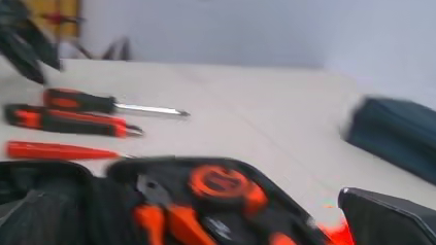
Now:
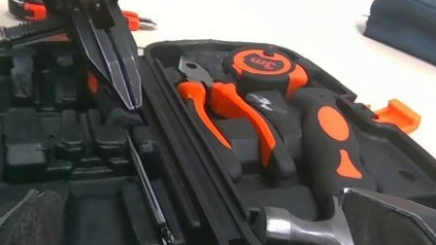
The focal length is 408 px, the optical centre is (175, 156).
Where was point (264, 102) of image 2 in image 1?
[221, 228]
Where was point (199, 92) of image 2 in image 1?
[156, 217]
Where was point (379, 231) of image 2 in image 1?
on the gripper
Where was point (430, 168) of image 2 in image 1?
out of view
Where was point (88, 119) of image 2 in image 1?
out of view
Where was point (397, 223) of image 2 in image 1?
on the gripper
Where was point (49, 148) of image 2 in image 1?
out of view
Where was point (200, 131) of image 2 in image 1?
out of view
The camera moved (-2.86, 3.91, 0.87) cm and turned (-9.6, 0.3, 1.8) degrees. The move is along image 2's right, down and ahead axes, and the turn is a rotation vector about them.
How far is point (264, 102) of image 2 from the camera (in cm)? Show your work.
Match in image 1: (221, 228)
Lens distortion: small
With the camera's turn undone = (221, 228) rotated by (9.6, -0.3, -1.8) degrees = (219, 157)
Disparity in y = 157 - 102 = 55 px
Pixels from centre = 157 - 156 = 1 px
Depth = (focal length * move down - pixels from centre * move ahead) / disparity = (408 * 3.91 - 1 * 0.87) / 55 = (1595.28 - 0.87) / 55 = 1594.41 / 55 = 29.0 cm
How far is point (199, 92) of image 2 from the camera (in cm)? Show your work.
Match in image 1: (156, 217)
Lens distortion: small
With the camera's turn undone = (156, 217) rotated by (9.6, -0.3, -1.8) degrees = (155, 149)
Disparity in y = 149 - 92 = 57 px
Pixels from centre = 149 - 156 = -7 px
Depth = (focal length * move down - pixels from centre * move ahead) / disparity = (408 * 3.91 - (-7) * 0.87) / 57 = (1595.28 - (-6.09)) / 57 = 1601.37 / 57 = 28.1 cm
